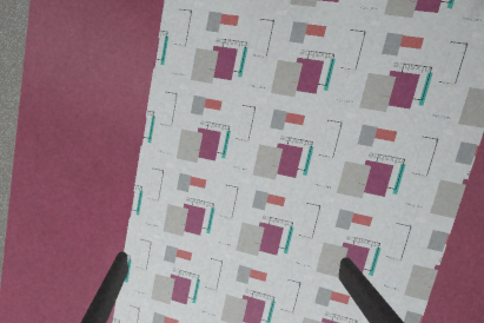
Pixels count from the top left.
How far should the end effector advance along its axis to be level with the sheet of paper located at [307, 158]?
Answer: 4.5 in
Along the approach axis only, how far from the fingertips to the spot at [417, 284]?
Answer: 3.5 in
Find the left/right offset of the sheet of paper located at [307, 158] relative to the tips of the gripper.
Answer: right 2.3 in
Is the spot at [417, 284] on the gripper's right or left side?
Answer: right
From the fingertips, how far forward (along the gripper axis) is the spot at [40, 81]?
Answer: 6.3 in
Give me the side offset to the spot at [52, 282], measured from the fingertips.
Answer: left 5.4 in
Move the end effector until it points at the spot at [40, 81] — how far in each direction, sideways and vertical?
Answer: left 5.5 in / up 2.5 in
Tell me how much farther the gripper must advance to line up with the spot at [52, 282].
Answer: 5.3 in
